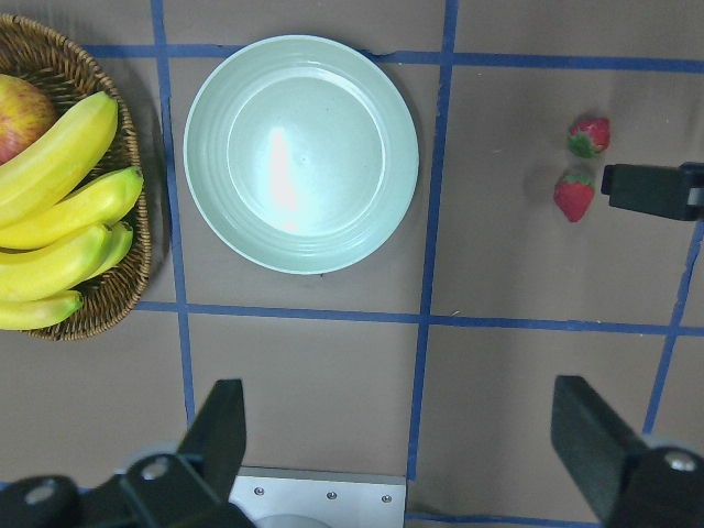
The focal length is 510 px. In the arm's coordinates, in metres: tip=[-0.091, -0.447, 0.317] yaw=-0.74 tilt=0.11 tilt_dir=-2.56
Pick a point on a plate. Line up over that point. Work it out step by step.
Plate: pixel (301, 142)
Spot straight below the gripper: (390, 200)
Error right in the image ≈ -0.076 m
Error up in the image ≈ 0.049 m
Image right, in the arm's axes = (cos(yaw), sin(yaw)) = (cos(-0.74), sin(-0.74)) = (0.738, -0.674)
Image up, in the arm's axes = (-sin(yaw), cos(yaw)) = (0.674, 0.738)
Move = error right * image right + error up * image up = -0.076 * (0.738, -0.674) + 0.049 * (0.674, 0.738) = (-0.023, 0.087) m
New position = tip + move = (-0.091, -0.447) + (-0.023, 0.087) = (-0.114, -0.360) m
Length of the move = sqrt((-0.023)^2 + 0.087^2) = 0.090 m
Lined up to begin with (within 0.02 m)? 0.090 >= 0.02, so no
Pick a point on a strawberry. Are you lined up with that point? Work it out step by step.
Strawberry: pixel (573, 195)
Spot straight below the gripper: (390, 200)
Error right in the image ≈ 0.154 m
Error up in the image ≈ 0.004 m
Image right, in the arm's axes = (cos(yaw), sin(yaw)) = (cos(-0.74), sin(-0.74)) = (0.738, -0.674)
Image up, in the arm's axes = (-sin(yaw), cos(yaw)) = (0.674, 0.738)
Move = error right * image right + error up * image up = 0.154 * (0.738, -0.674) + 0.004 * (0.674, 0.738) = (0.116, -0.101) m
New position = tip + move = (-0.091, -0.447) + (0.116, -0.101) = (0.025, -0.548) m
Length of the move = sqrt(0.116^2 + (-0.101)^2) = 0.154 m
Lined up (within 0.02 m)? 0.154 >= 0.02, so no
